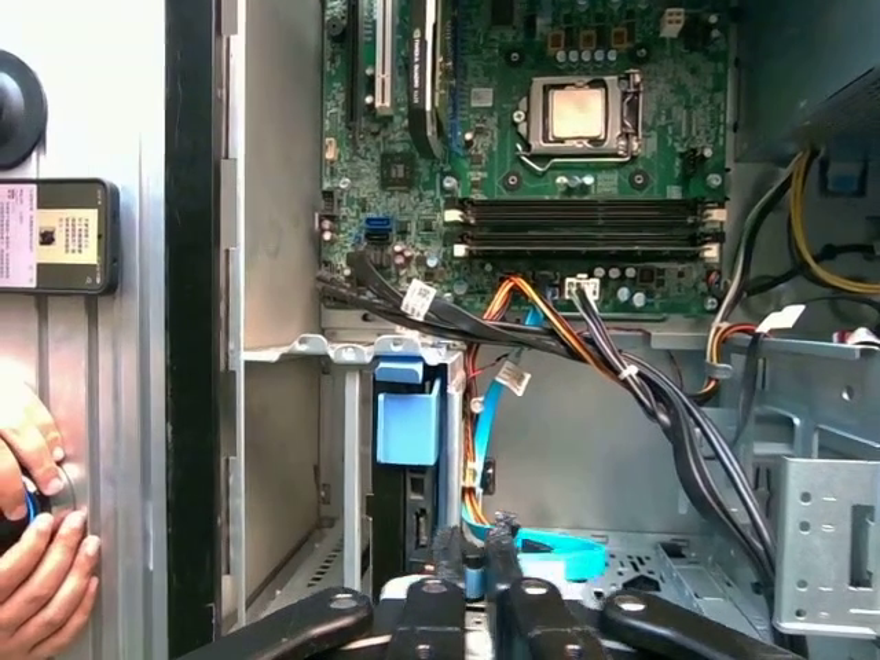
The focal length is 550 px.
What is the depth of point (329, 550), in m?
0.296
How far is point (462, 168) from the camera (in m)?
0.335
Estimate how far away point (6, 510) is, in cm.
35.3
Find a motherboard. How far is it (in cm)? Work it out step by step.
Position in the image: (539, 140)
Edges: (325, 150), (725, 160)
Size in pixels = √((725 - 325)² + (160 - 150)²) = 400 px
Actual size ≈ 24.2 cm
Distance = focal length × actual size / size in pixels = 550 × 24.2 / 400 = 33.3 cm
